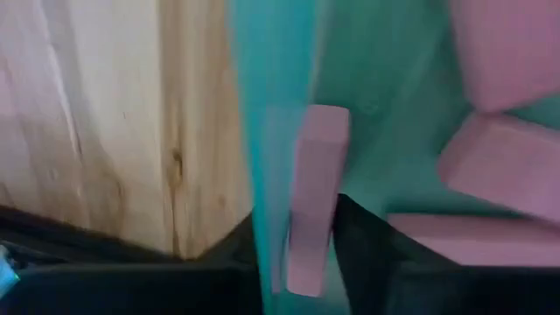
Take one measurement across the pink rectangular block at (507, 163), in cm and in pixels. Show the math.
Real size ≈ 2.9 cm
Opposite edges: (495, 203), (522, 121)
Apparent size = √((522 - 495)² + (203 - 121)²) = 86 px
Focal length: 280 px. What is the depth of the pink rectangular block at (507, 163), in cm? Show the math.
Distance = focal length · real size / apparent size = 280 · 2.9 / 86 = 9.4 cm
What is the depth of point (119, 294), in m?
0.035
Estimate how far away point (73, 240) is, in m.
0.164
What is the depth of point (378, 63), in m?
0.095
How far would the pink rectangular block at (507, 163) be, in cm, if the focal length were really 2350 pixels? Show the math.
Distance = focal length · real size / apparent size = 2350 · 2.9 / 86 = 79.2 cm
